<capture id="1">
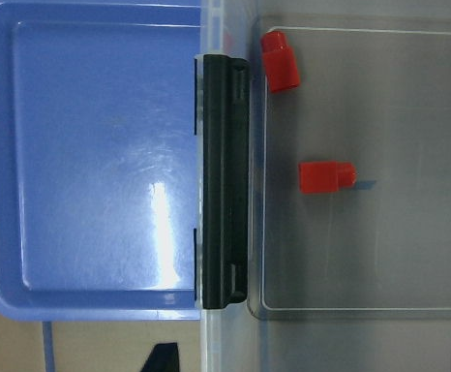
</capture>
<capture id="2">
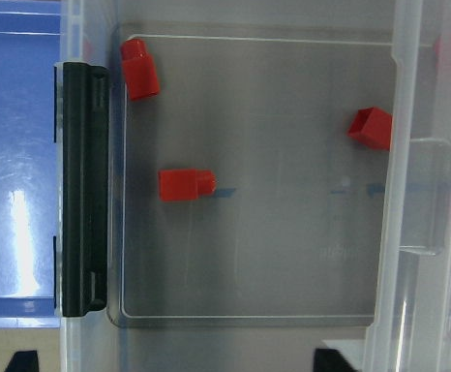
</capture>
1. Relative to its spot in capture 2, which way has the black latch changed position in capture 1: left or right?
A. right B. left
A
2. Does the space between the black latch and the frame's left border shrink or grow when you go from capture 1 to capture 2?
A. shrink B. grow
A
